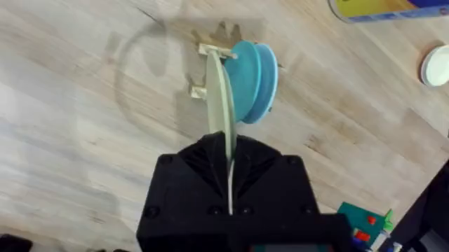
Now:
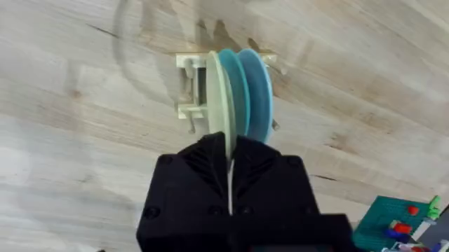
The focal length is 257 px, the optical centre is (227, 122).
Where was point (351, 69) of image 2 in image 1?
[329, 83]
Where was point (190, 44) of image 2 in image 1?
[211, 38]
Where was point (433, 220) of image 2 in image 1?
[389, 233]
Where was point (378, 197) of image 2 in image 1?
[343, 202]
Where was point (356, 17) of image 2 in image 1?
[336, 42]
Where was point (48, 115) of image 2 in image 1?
[81, 75]
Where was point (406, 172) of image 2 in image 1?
[367, 182]
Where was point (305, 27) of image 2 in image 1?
[298, 43]
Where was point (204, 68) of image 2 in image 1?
[219, 59]
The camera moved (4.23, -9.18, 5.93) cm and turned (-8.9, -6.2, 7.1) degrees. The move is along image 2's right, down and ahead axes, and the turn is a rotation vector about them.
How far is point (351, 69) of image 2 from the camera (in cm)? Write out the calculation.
Match in image 1: (329, 83)
Lens distortion: small
Without the rotation = (329, 83) rotated by (8.9, 6.2, -7.1) degrees = (359, 22)
Parallax in y = 22 - 69 = -47 px
Pixels from centre = 22 - 122 = -100 px
Depth = (focal length * move down - pixels from centre * move ahead) / parallax = (257 * (-9.18) - (-100) * 5.93) / (-47) = (-2359.26 - (-593)) / (-47) = -1766.26 / (-47) = 37.6 cm
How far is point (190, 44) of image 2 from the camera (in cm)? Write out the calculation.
Match in image 1: (211, 38)
Lens distortion: small
Without the rotation = (211, 38) rotated by (8.9, 6.2, -7.1) degrees = (225, -7)
Parallax in y = -7 - 44 = -51 px
Pixels from centre = -7 - 122 = -129 px
Depth = (focal length * move down - pixels from centre * move ahead) / parallax = (257 * (-9.18) - (-129) * 5.93) / (-51) = (-2359.26 - (-764.97)) / (-51) = -1594.29 / (-51) = 31.3 cm
